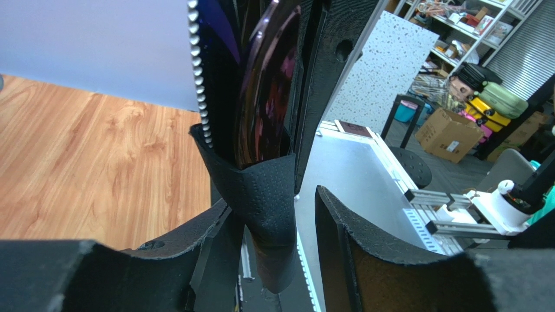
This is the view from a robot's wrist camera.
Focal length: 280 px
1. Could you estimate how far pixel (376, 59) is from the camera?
236.5 centimetres
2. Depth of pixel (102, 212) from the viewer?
44.0 centimetres
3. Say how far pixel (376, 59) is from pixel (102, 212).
239.5 centimetres
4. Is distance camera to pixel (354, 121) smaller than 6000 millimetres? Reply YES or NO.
YES
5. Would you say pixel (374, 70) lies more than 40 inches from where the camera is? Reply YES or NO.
YES
